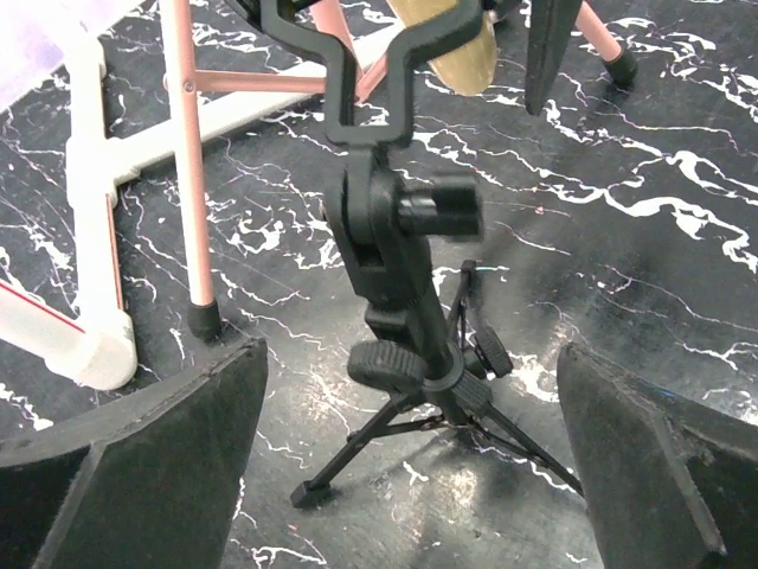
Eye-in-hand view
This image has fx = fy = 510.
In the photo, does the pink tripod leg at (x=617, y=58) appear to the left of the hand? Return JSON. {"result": false}
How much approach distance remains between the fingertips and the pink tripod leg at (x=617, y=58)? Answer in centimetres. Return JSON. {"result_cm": 27.4}
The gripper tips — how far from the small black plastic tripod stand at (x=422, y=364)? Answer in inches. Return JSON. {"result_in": 0.5}
